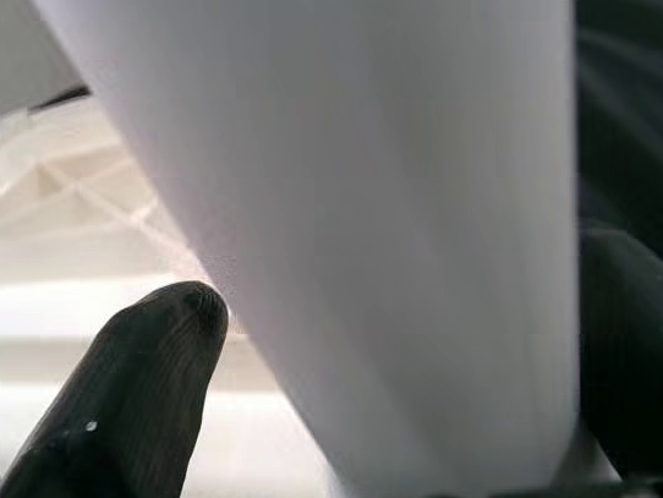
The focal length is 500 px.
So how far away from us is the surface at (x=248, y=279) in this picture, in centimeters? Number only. 6.3
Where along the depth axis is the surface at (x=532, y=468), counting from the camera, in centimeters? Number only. 6.9
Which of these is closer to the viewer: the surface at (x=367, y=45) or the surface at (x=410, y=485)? surface at (x=367, y=45)
